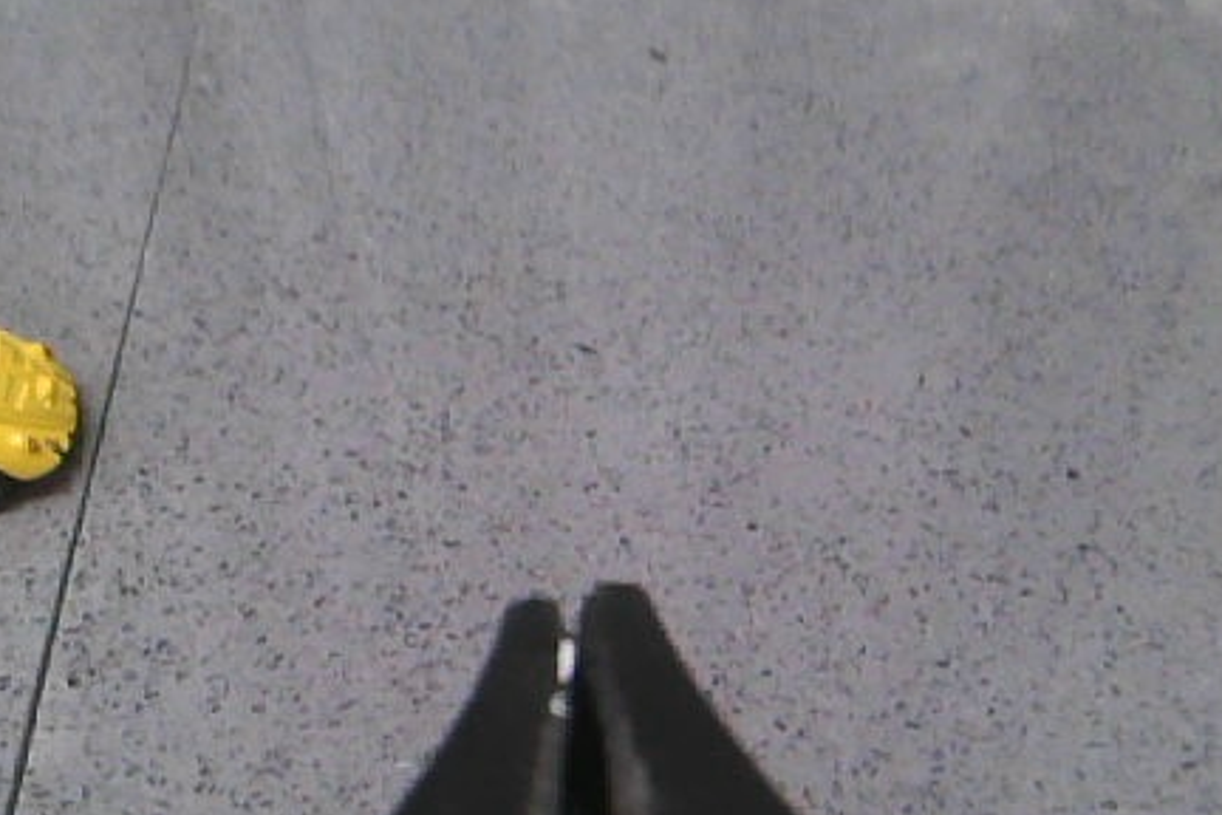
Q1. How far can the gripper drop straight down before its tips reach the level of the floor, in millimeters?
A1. About 137 mm

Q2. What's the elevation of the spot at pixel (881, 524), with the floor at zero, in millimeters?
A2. About 0 mm

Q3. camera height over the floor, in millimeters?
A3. About 234 mm

